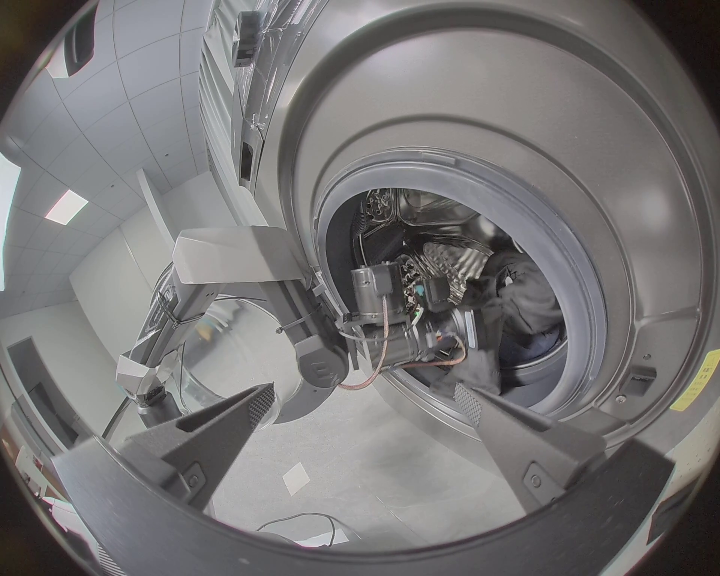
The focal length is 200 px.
What's the depth of pixel (488,205) in this frame? In millimeters, please. Roughly is fine.
77 mm
Compared with pixel (504,173), is pixel (306,194) farther from the camera?
yes
Is pixel (309,426) nearer than 1400 mm to the camera or not?
yes
Distance of pixel (487,207) from the lens? In millimeters, please. Roughly is fine.
78 mm
what depth is pixel (204,221) at
In millimeters, please. Roughly is fine.
2683 mm
